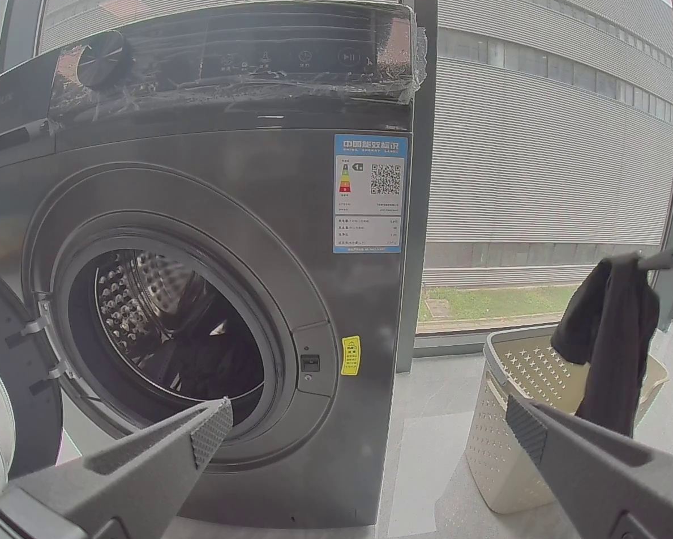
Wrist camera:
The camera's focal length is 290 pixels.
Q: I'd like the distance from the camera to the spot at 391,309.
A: Roughly 30.3 cm from the viewpoint.
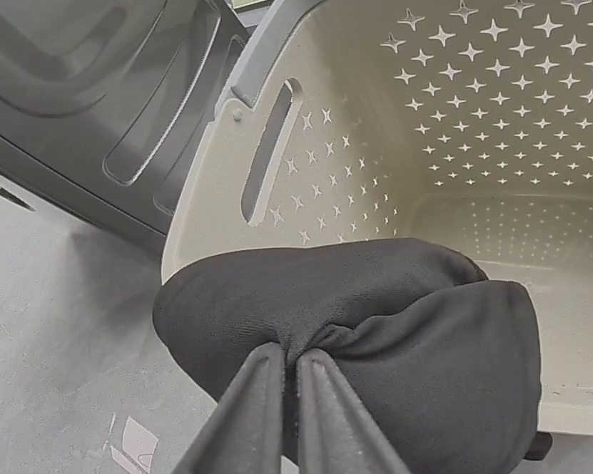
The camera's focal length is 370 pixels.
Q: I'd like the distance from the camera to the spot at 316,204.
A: Roughly 30.6 cm from the viewpoint.
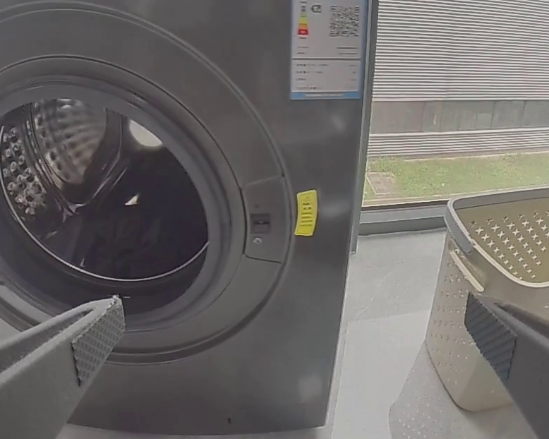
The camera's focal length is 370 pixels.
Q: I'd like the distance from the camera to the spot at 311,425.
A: Roughly 63.5 cm from the viewpoint.
